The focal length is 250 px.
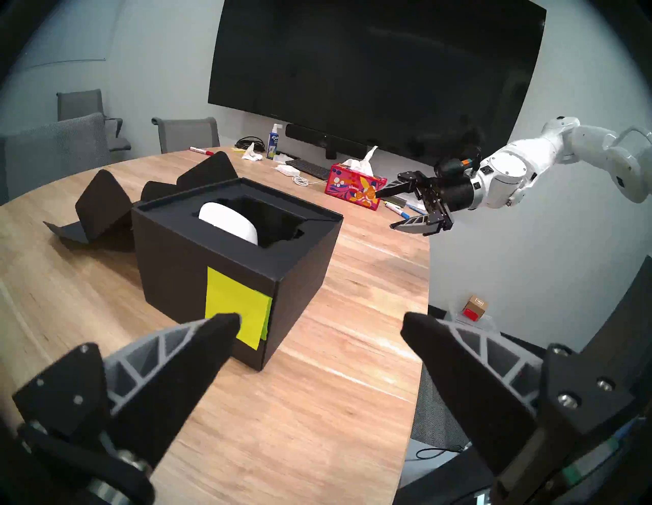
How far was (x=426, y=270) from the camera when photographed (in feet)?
2.173

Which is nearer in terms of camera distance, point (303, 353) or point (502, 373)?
point (502, 373)

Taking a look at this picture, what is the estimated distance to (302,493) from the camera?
7.92 inches

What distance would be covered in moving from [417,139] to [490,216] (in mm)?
607

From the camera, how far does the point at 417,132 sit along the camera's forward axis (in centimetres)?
115.1

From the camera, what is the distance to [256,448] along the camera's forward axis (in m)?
0.229

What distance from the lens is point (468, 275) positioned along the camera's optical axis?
1489 mm

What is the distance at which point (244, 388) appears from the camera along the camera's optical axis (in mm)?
283

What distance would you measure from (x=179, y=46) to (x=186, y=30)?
12.5 centimetres

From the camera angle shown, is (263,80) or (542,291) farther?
(542,291)

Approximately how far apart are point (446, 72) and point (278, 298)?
1.283 meters

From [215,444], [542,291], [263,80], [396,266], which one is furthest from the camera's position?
[542,291]

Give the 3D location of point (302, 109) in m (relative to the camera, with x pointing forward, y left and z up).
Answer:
(1.277, 0.116, 0.761)

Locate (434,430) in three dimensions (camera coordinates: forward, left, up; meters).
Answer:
(1.026, -0.514, -0.837)

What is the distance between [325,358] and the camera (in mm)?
349

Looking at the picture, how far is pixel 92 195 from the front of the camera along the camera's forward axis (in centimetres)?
29.1

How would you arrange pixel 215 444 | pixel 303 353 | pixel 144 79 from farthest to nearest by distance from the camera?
pixel 144 79 > pixel 303 353 > pixel 215 444

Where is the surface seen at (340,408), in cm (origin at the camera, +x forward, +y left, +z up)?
(29.0, -2.1, -19.5)

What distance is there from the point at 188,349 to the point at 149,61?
2390mm

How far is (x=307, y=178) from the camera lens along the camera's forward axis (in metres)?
1.167

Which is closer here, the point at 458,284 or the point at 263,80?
the point at 263,80

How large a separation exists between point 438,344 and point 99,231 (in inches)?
18.01

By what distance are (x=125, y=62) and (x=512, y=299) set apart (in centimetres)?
337.2
